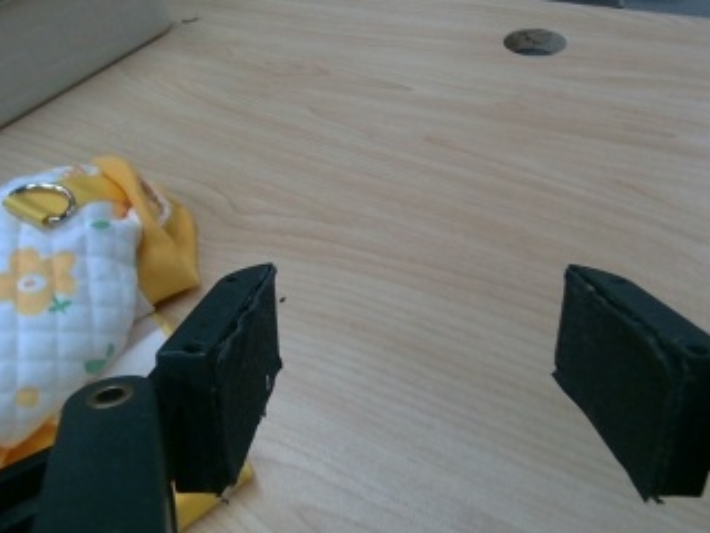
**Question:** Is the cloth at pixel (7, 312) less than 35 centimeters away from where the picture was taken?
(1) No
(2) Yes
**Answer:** 2

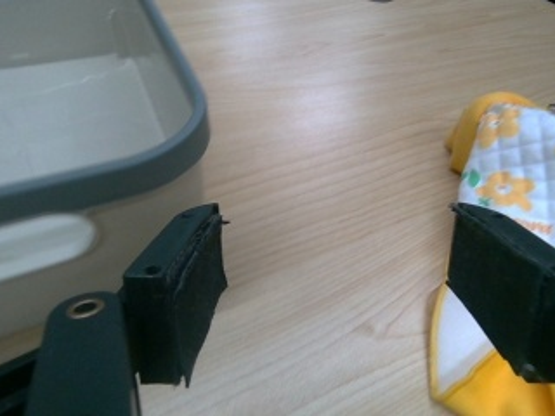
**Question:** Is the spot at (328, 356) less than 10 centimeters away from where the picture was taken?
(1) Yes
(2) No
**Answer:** 2

